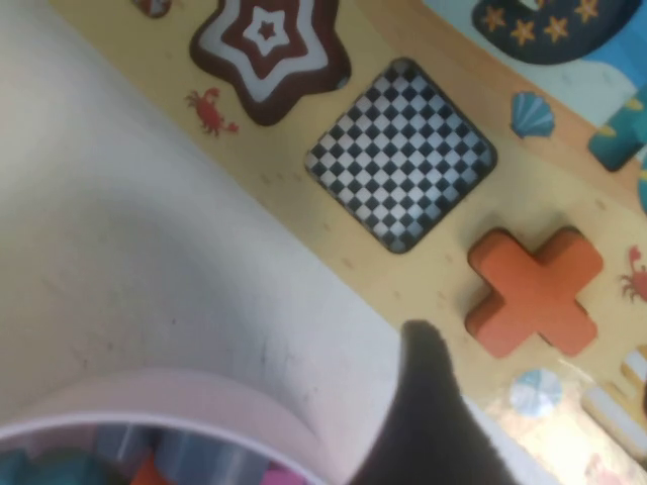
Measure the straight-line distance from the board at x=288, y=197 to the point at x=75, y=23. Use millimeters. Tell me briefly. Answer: approx 60 mm
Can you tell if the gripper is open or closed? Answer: Not clear from this view
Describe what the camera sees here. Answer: A beach-themed puzzle board with colorful shaped pieces, including a checkered square and an orange cross, lies diagonally on a white surface. Part of a pale pink container holding colorful pieces is at the lower left. A blurry dark object pokes in from the bottom edge.
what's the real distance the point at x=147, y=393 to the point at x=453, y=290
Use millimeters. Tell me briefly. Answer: Estimated: 75 mm.
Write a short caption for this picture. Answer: Beach-themed shape puzzle beside a pink container
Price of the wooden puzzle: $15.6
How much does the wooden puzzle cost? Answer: The wooden puzzle costs $15.6.
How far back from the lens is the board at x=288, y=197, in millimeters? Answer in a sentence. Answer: Its depth is about 142 mm.
